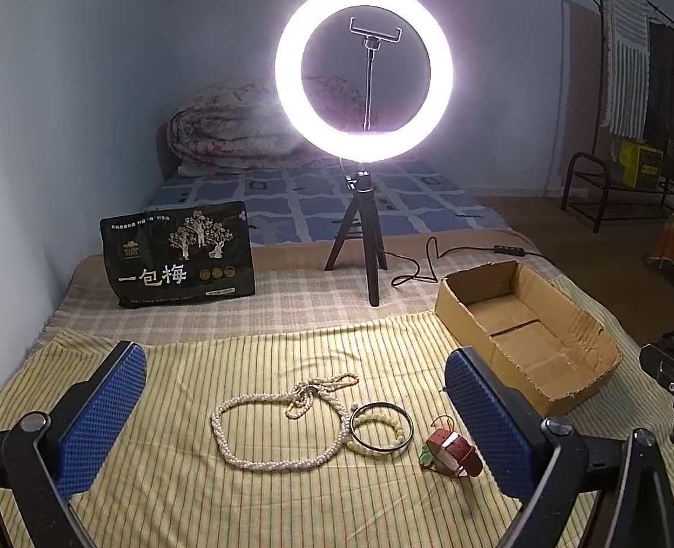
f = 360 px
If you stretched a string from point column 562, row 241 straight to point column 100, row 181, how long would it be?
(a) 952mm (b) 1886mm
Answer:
b
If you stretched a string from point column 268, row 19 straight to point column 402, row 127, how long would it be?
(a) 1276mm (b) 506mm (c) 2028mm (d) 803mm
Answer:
a
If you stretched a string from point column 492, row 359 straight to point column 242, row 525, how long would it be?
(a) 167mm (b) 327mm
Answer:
b
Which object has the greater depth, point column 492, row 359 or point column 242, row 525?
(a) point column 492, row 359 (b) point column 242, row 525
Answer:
a
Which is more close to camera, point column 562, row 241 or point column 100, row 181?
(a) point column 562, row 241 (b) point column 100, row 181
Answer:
b
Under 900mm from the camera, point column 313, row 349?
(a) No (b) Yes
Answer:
b
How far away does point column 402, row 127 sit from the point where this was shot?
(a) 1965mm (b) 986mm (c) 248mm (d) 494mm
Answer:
d
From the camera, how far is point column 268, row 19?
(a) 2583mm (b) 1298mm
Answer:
b
